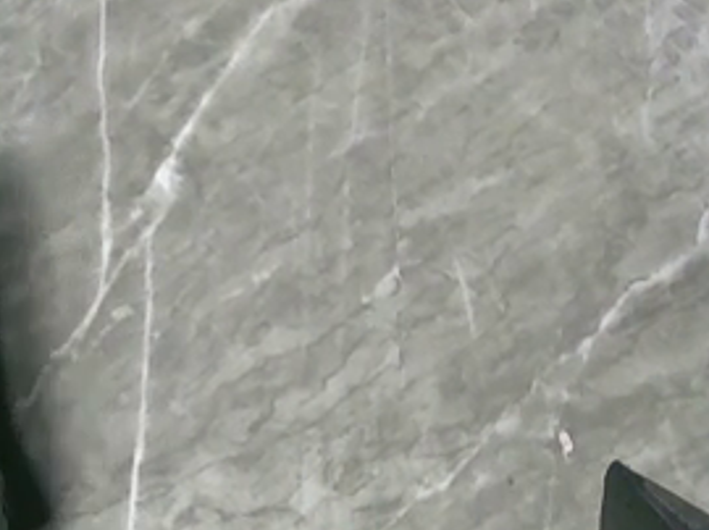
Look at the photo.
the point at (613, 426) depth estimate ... 32.4 centimetres
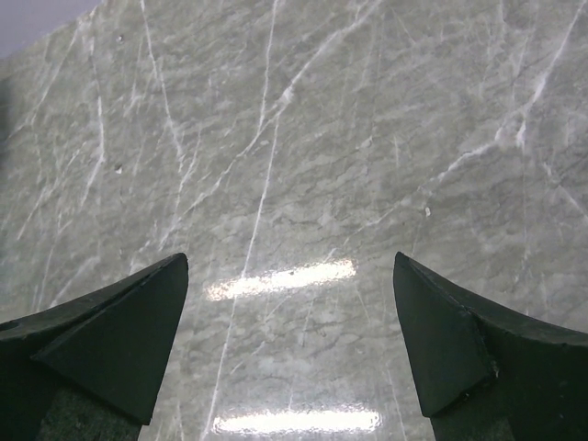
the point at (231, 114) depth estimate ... 39.4 centimetres
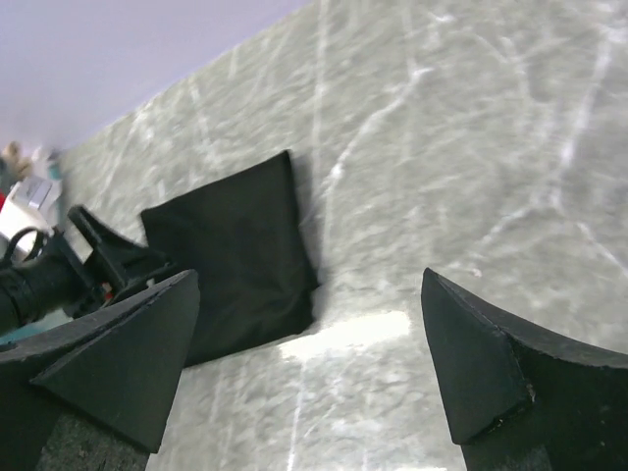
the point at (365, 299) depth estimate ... 38.2 centimetres
